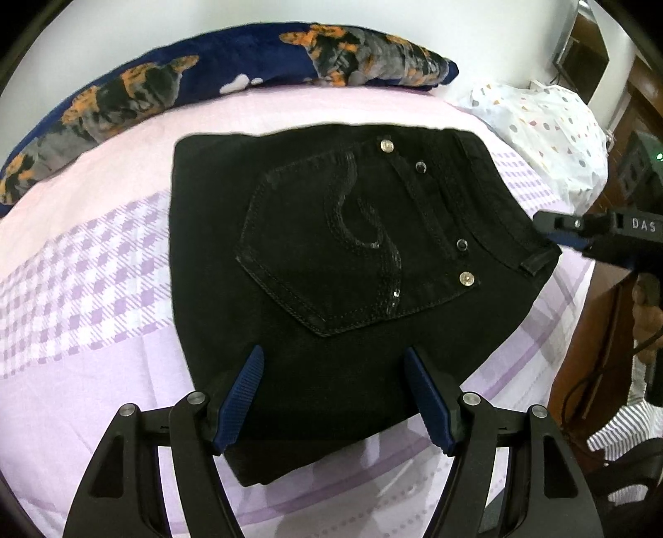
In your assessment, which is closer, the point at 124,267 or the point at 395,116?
the point at 124,267

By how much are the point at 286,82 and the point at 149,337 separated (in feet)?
1.43

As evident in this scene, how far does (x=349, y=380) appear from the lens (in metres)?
0.12

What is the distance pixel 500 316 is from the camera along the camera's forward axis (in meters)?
0.15

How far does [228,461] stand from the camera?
9.3 cm

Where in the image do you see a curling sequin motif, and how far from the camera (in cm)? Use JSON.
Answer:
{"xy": [365, 244], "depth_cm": 15.1}

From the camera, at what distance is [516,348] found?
17.5 cm

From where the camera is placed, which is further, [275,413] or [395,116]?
[395,116]

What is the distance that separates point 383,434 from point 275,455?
2.55 inches

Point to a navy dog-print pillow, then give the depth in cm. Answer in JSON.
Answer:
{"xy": [232, 79], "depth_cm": 27.8}

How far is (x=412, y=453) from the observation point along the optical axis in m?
0.12

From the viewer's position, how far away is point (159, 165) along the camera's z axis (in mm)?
210

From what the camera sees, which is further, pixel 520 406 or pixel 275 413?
pixel 520 406

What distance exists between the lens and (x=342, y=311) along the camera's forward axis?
13.5 centimetres

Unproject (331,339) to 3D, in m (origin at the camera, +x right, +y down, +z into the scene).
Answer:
(0.000, 0.031, 0.129)

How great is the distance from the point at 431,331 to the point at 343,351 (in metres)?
0.05

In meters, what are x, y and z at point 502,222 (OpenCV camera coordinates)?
(0.143, -0.048, 0.176)

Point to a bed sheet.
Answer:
[91, 290]

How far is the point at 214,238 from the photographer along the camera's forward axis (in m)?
0.14

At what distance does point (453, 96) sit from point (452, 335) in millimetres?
877
